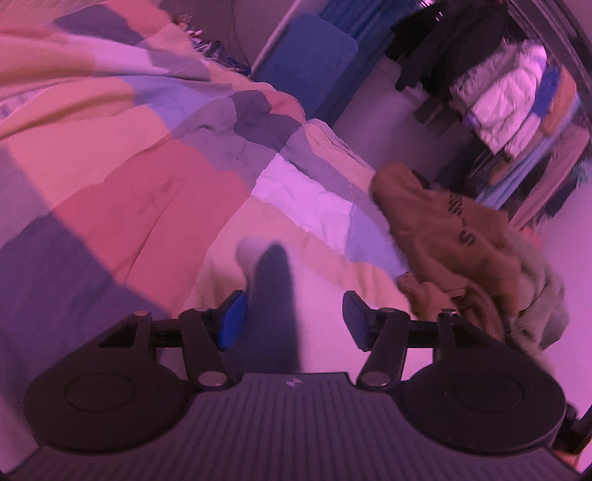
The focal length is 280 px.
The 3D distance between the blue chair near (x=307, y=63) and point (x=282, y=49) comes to 156 millimetres.
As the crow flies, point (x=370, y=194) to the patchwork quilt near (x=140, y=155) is 548 millimetres.
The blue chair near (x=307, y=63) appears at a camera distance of 1245 millimetres.
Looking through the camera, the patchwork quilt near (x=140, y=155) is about 324 millimetres away.
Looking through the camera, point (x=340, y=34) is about 1136 millimetres away.
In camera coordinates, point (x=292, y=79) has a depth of 1306 millimetres.
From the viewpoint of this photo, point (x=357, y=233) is 481 millimetres away.
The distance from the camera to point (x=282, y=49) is 1224 millimetres.
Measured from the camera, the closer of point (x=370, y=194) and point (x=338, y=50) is point (x=370, y=194).
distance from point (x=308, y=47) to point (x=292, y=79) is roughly 199 millimetres
